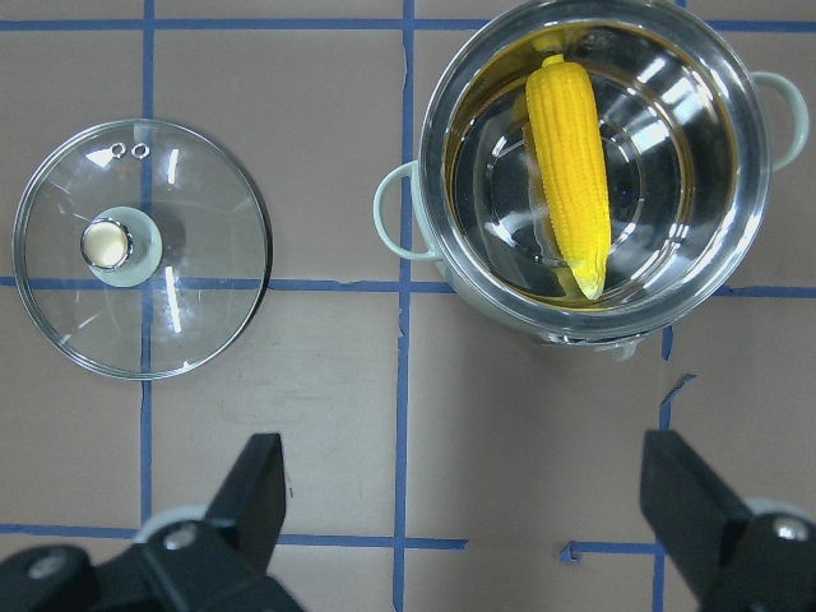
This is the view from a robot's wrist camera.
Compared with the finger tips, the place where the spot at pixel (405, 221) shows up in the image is higher.
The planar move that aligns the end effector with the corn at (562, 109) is 0.09 m to the right and 0.12 m up.
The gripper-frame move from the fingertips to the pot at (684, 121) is 0.18 m to the right, 0.11 m up and 0.32 m forward.
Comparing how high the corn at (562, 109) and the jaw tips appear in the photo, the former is higher.
